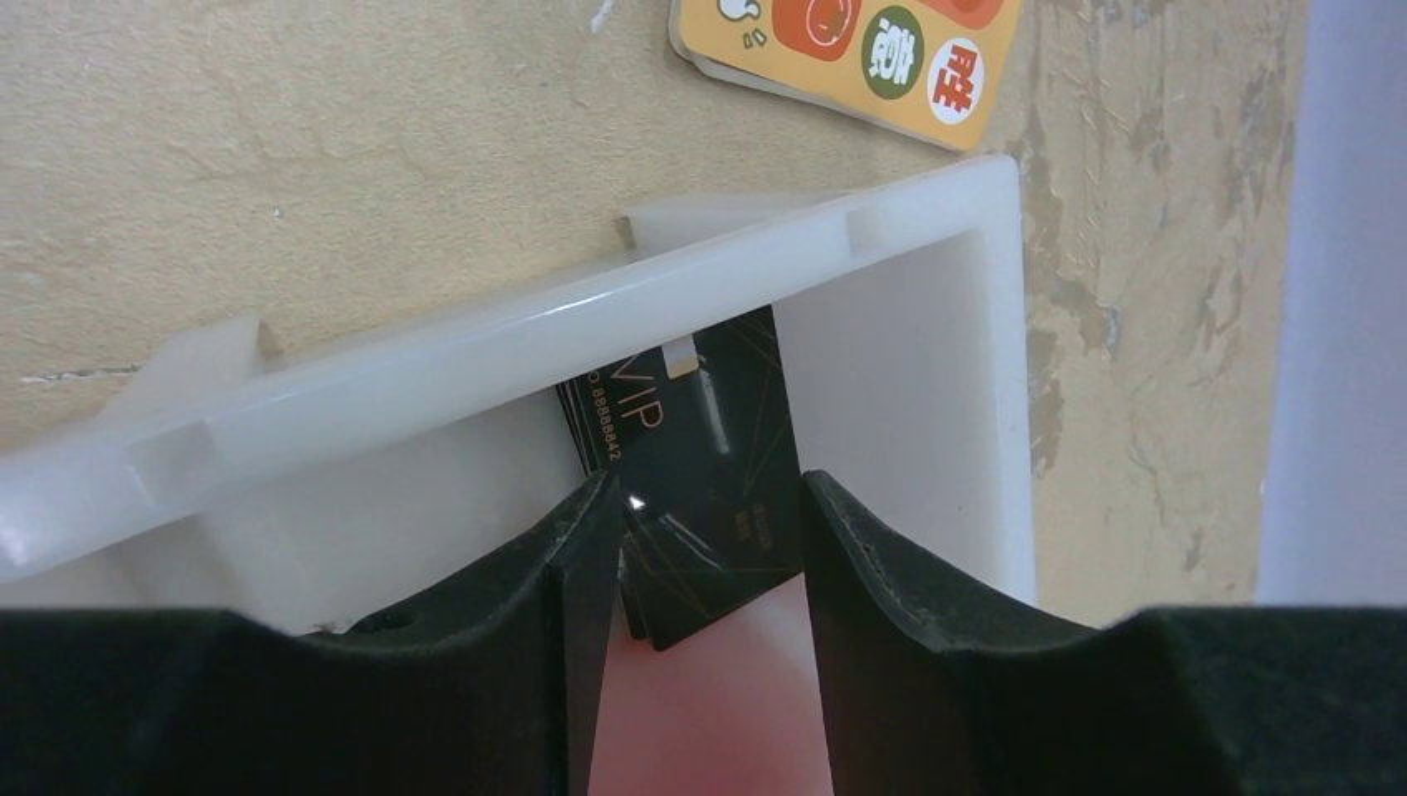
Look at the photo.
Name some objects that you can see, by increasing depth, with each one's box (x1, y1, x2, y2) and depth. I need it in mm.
white plastic bin: [0, 158, 1035, 794]; 149 mm
black VIP card: [559, 307, 801, 650]; 180 mm
orange card: [674, 0, 1020, 149]; 194 mm
white plastic bin: [1256, 0, 1407, 605]; 398 mm

